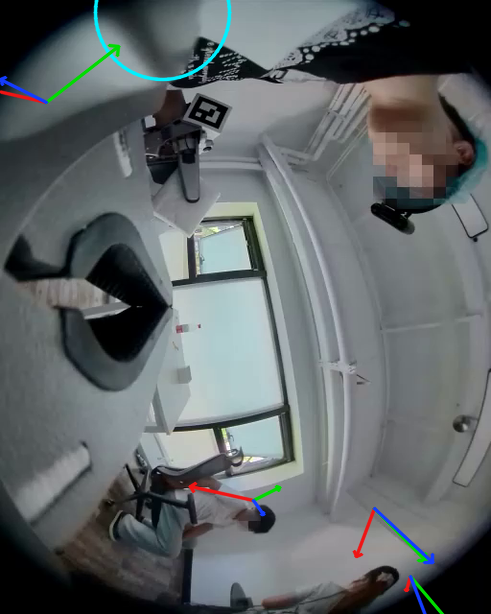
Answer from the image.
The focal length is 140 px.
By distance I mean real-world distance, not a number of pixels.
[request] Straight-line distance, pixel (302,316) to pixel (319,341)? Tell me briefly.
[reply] Looks like 0.34 m.
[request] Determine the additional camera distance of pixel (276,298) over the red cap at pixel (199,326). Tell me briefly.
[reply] Approximately 0.49 m.
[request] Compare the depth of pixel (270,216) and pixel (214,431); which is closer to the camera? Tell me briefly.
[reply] Pixel (214,431) sits closer.
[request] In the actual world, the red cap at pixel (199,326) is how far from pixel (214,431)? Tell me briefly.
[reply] It's about 1.31 m.
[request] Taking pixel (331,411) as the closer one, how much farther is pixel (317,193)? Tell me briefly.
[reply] By about 0.64 m.
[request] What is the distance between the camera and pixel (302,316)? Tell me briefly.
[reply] That's 1.47 m.
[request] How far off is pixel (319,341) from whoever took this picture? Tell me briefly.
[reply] It's 1.22 m away.
